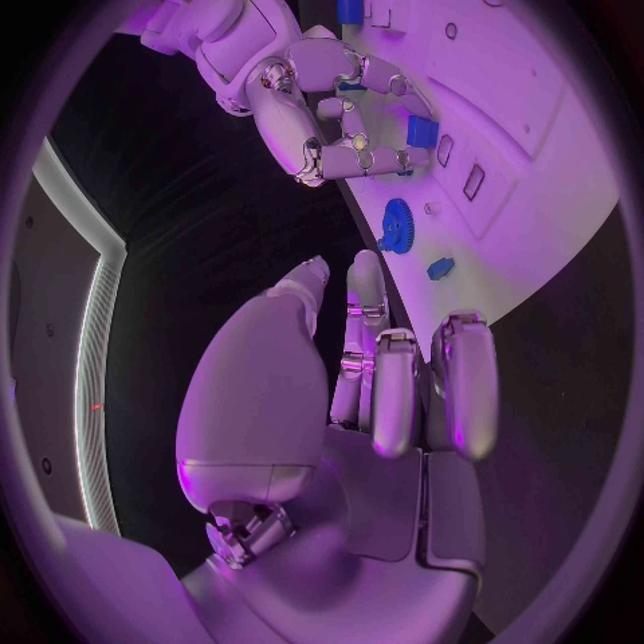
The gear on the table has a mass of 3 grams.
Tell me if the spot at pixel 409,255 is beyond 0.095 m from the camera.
yes
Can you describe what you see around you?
A robotic hand with jointed fingers is close to the camera, and another robotic hand is reaching over a pale work surface near the top. Several small parts lie on that surface, and the view is framed by a dark, rounded edge. There is a glowing strip of light on the left.
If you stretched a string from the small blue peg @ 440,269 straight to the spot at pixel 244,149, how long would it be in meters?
Taking depth into account, the small blue peg @ 440,269 and the spot at pixel 244,149 are 1.312 m apart.
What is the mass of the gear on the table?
The gear has a mass of 3 grams.
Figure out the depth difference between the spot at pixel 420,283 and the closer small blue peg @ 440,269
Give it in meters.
The offset in depth of the spot at pixel 420,283 relative to the small blue peg @ 440,269 is 0.066 m.
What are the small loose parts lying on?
A pale, smooth work surface with cut-outs
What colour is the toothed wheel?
The toothed wheel is blue.
